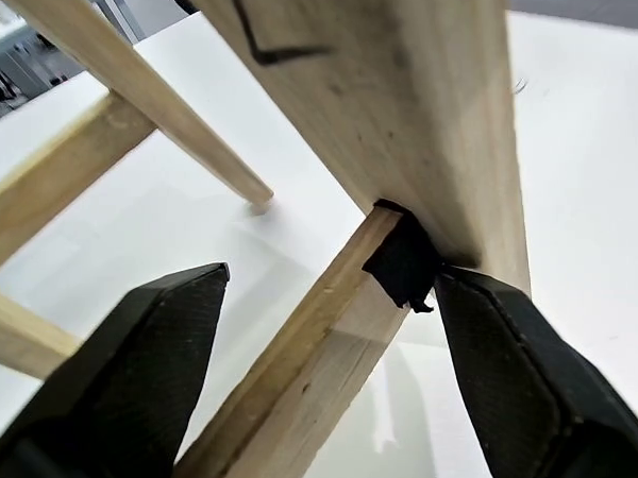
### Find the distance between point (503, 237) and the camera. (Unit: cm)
8.8cm

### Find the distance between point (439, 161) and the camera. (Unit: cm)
6.0cm

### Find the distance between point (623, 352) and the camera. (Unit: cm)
13.8cm

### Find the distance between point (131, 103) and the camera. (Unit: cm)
18.2cm

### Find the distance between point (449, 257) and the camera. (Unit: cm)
9.2cm

